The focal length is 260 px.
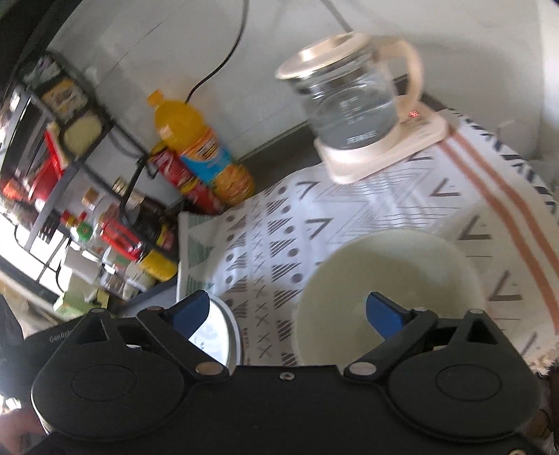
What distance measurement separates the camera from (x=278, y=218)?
45.2 cm

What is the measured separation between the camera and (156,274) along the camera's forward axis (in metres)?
0.466

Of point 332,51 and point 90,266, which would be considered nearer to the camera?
point 332,51

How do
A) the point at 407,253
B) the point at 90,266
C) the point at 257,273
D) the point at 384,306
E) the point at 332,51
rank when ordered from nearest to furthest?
the point at 384,306 → the point at 407,253 → the point at 332,51 → the point at 257,273 → the point at 90,266

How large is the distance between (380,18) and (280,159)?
0.371 m

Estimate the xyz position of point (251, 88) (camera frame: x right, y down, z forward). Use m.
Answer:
(-0.067, -0.272, 0.443)

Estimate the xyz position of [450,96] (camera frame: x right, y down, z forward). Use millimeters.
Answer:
(404, -331, 485)

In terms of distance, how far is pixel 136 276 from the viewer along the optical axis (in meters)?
0.497

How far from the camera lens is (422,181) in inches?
13.38

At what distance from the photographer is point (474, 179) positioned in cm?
29.6

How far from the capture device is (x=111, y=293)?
53.0 cm

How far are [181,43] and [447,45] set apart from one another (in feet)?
1.820

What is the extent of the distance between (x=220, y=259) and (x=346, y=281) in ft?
0.982

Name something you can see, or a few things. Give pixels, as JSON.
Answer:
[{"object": "whole pale bowl", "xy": [391, 291]}, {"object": "glass kettle", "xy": [353, 102]}]

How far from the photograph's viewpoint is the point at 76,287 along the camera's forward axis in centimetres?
53.8

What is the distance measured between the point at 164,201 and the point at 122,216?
19.3cm

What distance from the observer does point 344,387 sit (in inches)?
1.97

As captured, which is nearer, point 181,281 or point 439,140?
point 439,140
